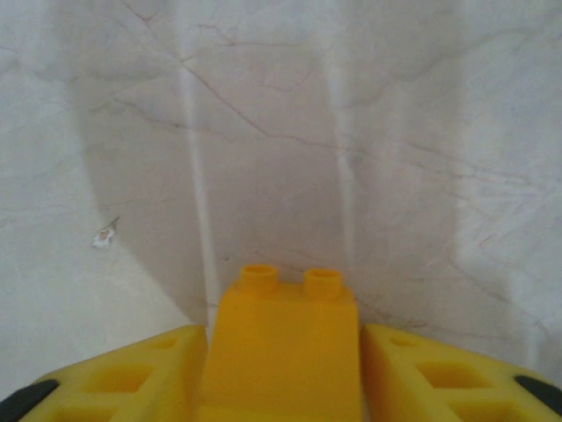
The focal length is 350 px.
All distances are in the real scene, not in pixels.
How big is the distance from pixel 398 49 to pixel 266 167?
44 mm

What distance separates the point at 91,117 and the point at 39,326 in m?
0.07

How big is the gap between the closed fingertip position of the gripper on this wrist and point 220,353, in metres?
0.03

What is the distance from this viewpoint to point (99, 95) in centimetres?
9.4

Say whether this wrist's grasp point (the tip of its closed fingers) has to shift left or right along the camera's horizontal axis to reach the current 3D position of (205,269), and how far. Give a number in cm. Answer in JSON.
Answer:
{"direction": "left", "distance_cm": 2.2}

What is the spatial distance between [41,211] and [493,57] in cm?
12.8

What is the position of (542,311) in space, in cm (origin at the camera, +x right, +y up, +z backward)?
(6.8, -2.6, -8.8)

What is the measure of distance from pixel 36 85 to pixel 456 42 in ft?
0.37

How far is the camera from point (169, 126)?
0.09 metres

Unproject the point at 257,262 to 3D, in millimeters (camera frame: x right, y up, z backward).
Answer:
(-5, -14, -95)

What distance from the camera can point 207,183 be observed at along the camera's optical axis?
0.308 ft

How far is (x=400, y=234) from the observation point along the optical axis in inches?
3.54

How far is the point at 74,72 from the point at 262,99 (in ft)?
0.17

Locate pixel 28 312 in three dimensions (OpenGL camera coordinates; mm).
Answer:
(-75, -30, -103)

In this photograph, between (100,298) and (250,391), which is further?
(100,298)

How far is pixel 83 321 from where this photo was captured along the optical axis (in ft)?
0.33

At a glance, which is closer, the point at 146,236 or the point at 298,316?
the point at 298,316

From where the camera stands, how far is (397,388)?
0.216 feet

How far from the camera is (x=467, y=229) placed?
8.8 centimetres

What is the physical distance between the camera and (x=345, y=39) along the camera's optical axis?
0.09 m

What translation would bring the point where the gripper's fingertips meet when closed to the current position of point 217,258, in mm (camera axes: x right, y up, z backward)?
(-18, 22, -3)

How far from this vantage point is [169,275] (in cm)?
9.7

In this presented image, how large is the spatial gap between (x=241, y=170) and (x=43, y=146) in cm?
5.8
